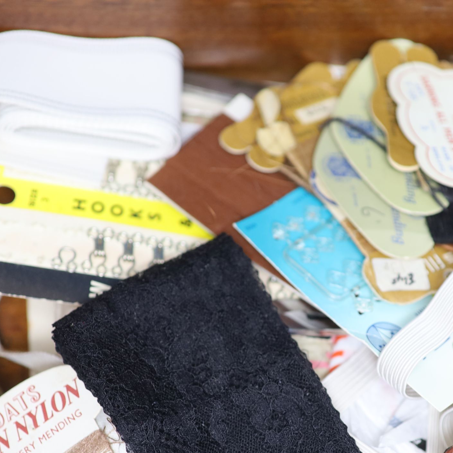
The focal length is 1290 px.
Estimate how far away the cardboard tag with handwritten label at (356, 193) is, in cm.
44.8
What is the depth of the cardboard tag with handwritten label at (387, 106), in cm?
45.9
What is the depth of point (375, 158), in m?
0.453
